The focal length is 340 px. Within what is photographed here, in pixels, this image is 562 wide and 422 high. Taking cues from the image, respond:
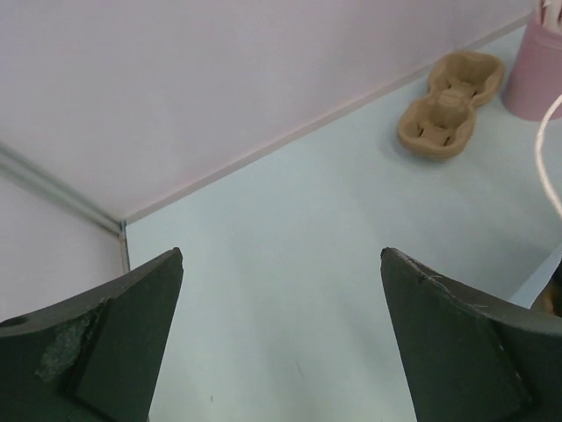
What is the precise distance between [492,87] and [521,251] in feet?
0.853

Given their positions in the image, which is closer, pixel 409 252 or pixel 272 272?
pixel 409 252

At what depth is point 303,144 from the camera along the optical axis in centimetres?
67.3

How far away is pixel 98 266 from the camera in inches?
24.48

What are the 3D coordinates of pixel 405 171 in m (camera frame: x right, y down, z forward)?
(0.206, -0.071, 0.582)

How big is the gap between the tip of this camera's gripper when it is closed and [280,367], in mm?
399

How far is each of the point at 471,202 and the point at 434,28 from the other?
1.118ft

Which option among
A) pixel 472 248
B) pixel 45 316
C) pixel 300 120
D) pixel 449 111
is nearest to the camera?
pixel 45 316

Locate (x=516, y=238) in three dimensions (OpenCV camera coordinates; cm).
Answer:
(33.1, 3.6, 48.3)

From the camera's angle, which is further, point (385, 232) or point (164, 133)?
point (164, 133)

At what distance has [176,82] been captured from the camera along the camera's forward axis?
20.79 inches

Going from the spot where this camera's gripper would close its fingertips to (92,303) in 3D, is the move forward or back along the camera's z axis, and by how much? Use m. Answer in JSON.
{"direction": "back", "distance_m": 0.064}

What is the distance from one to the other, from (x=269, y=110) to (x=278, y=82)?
59 millimetres

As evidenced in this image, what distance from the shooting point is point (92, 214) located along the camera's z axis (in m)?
0.657

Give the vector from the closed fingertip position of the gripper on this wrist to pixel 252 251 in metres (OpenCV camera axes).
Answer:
(-0.053, 0.047, 0.445)

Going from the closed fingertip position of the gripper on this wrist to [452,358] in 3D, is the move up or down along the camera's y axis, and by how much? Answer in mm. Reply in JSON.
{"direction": "down", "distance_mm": 19}

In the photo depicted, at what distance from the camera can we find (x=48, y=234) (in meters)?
0.542

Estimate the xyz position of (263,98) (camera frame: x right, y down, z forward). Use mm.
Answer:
(-36, -205, 614)

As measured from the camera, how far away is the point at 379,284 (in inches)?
19.99

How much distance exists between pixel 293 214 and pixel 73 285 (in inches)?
14.82

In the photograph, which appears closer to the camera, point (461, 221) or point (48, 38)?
point (48, 38)

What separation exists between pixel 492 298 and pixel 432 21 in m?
0.676

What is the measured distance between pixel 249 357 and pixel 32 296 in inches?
12.32

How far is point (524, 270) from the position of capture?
1.516 feet

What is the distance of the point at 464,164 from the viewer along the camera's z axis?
21.93 inches

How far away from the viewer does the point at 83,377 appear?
0.076 meters

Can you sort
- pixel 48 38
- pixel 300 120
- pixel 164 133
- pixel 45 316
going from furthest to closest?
pixel 300 120 > pixel 164 133 > pixel 48 38 > pixel 45 316
